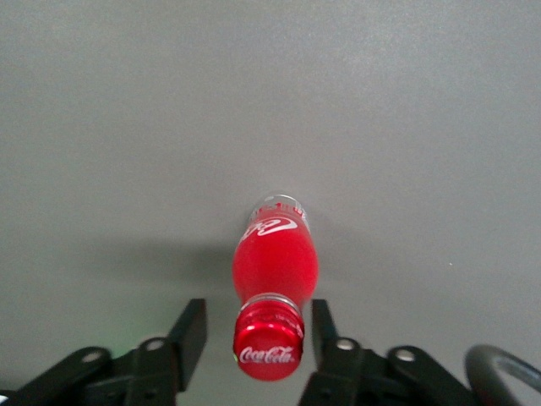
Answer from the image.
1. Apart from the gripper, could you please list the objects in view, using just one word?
Bottle
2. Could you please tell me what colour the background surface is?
The background surface is grey.
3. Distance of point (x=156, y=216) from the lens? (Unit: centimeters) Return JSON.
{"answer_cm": 29.9}
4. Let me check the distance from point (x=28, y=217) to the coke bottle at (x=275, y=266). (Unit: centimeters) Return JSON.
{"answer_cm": 27.2}
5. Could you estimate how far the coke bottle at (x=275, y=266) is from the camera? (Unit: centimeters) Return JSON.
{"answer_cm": 15.3}
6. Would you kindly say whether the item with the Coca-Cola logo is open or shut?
It is shut, with its cap on.
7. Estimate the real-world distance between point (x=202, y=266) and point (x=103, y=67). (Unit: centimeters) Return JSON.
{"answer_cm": 19.4}
